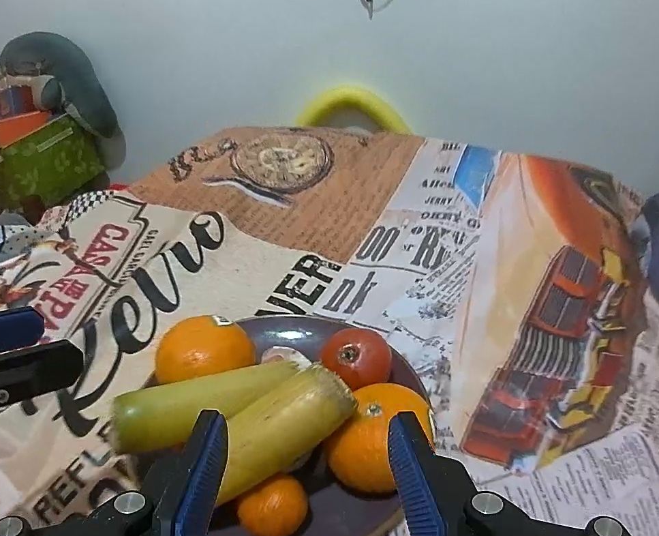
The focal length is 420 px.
The additional distance from the camera to the surface at 218,0, beyond the surface at 254,157, is 58.1 centimeters.
From the camera, the surface at 538,291 is more distant than the surface at 318,507 by 13.0 centimeters.
From the lens, the surface at 240,74 is about 125.2 centimeters away.
In this image, the depth of the surface at 174,138 is roughly 143.1 centimeters.
